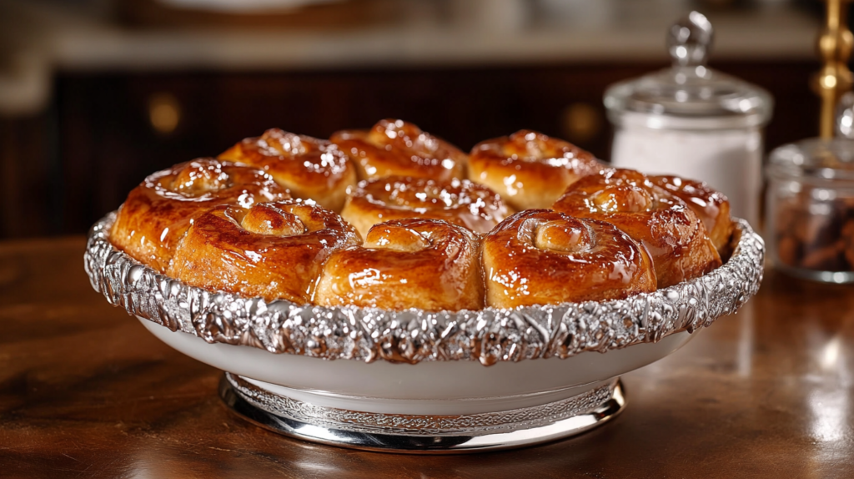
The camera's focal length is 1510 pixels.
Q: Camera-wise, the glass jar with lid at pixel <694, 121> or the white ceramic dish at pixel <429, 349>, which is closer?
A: the white ceramic dish
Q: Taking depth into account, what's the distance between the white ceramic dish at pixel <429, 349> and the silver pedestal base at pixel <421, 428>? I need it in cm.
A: 7.3 cm
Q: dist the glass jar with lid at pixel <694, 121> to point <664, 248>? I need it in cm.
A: 34.2 cm
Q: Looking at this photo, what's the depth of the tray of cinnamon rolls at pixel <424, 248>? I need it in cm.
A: 71.4 cm
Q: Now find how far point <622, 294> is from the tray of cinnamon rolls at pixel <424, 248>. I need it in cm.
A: 9.5 cm
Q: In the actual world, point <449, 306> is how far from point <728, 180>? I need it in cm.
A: 43.6 cm
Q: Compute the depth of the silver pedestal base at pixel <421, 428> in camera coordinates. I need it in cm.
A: 73.8 cm
